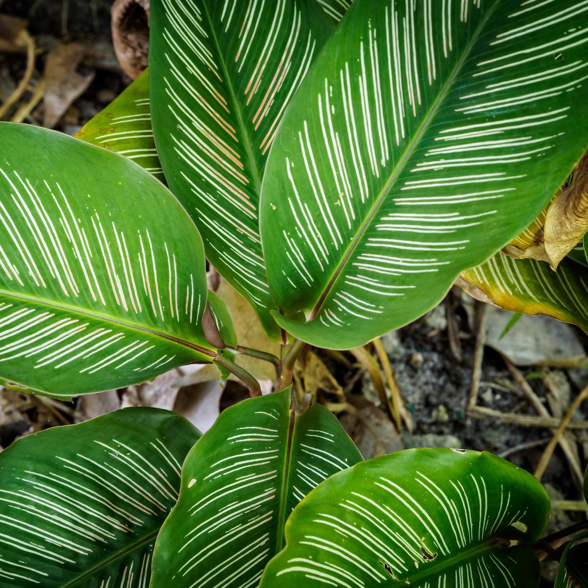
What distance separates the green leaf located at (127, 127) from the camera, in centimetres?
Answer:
It's roughly 40 centimetres from the lens.
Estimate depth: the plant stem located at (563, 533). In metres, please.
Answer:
The camera is 0.36 metres from the plant stem located at (563, 533).
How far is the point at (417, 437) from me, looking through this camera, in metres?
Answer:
About 0.52 metres from the camera.
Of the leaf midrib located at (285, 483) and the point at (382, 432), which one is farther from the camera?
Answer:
The point at (382, 432) is further away.
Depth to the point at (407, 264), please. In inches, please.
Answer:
The point at (407, 264) sits about 12 inches away.
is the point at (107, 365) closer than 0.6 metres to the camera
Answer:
yep
